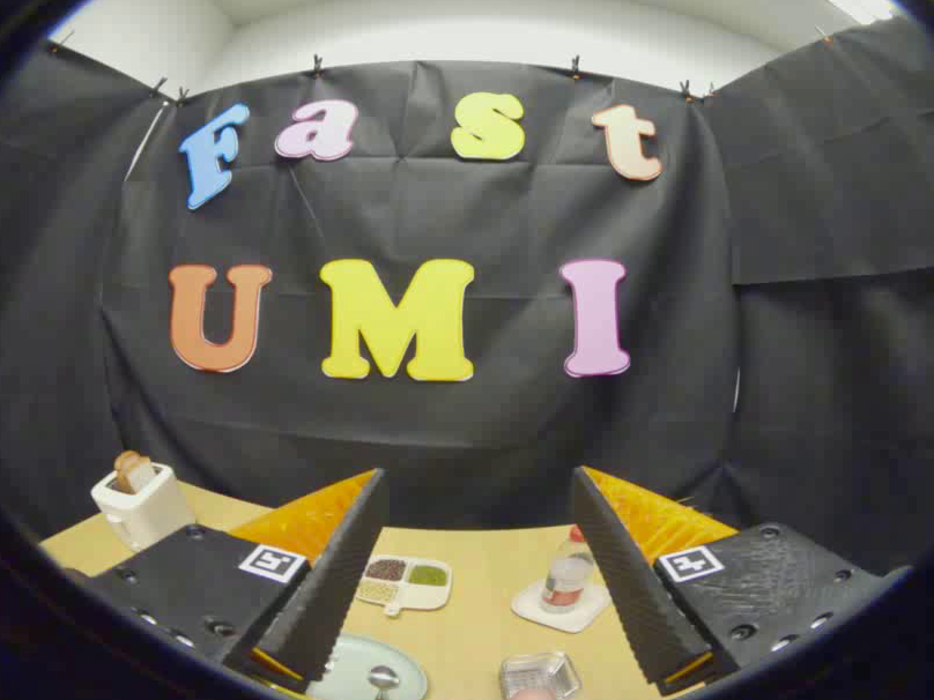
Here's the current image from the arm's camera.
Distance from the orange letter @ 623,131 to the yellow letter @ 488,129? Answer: Around 384 mm.
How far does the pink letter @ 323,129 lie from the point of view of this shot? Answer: Around 781 mm.
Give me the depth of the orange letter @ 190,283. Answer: Around 683 mm.
